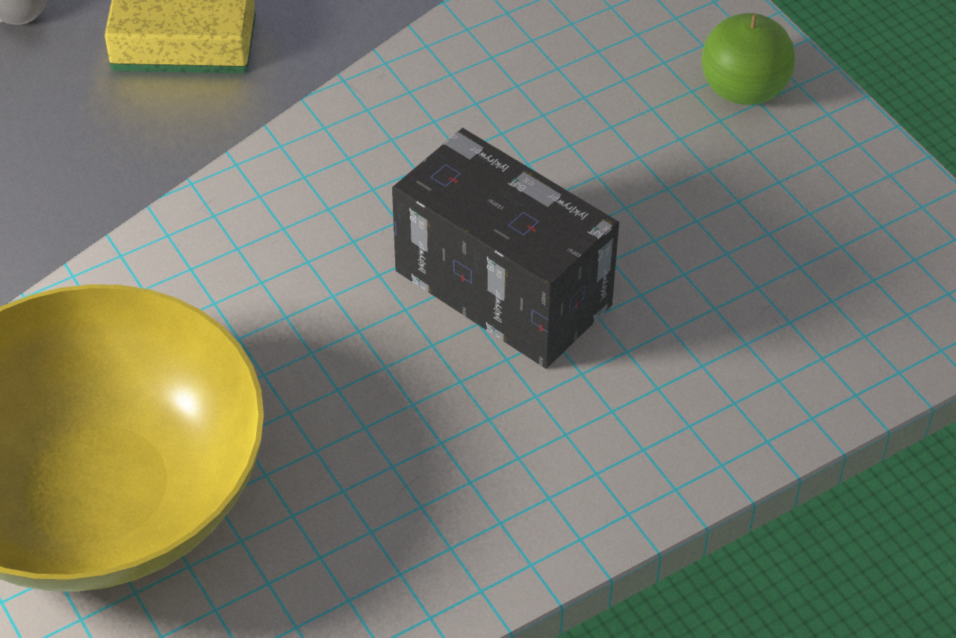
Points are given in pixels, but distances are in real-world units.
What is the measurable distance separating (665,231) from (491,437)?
19.4 cm

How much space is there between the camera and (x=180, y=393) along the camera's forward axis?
1169mm

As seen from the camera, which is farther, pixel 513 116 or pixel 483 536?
pixel 513 116

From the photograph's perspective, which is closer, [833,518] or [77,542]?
[77,542]

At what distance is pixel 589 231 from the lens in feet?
3.833

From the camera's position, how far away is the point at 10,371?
1165mm

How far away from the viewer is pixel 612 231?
1.174m

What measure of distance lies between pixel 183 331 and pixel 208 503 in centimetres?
10.5

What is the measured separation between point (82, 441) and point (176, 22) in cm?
32.4

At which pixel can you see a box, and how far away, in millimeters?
(504, 246), 1161 millimeters

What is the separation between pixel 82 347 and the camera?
3.861ft

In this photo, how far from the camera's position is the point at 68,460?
3.787 feet

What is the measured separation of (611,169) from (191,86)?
28.7 centimetres

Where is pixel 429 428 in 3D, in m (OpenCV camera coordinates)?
(-0.028, 0.063, 1.175)

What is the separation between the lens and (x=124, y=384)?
117.8 cm

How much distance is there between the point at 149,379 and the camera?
1176 millimetres

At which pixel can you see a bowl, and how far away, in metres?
(117, 434), 1.166 metres

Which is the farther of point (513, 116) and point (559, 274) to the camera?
point (513, 116)

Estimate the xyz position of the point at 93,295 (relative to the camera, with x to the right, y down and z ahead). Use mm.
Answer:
(-221, -14, 1164)
